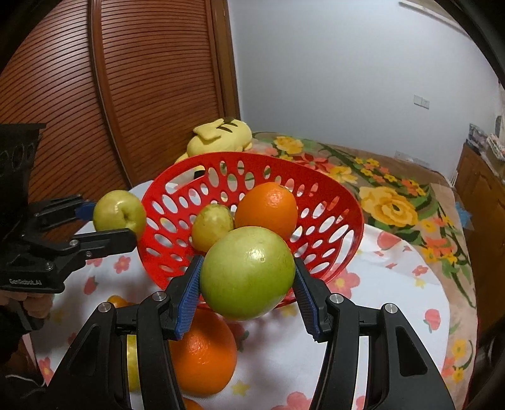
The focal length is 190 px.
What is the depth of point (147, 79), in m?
0.65
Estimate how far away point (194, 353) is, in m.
0.11
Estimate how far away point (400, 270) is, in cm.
29.1
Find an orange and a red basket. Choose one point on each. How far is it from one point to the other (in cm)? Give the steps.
Orange: at (269, 205), depth: about 22.4 cm
Red basket: at (330, 212), depth: about 22.0 cm
Difference across the image: about 7.6 cm
Depth difference = 22.4 - 22.0 = 0.4 cm
Straight-line distance = sqrt(difference across the image^2 + depth difference^2) = sqrt(7.6^2 + 0.4^2) = 7.6 cm
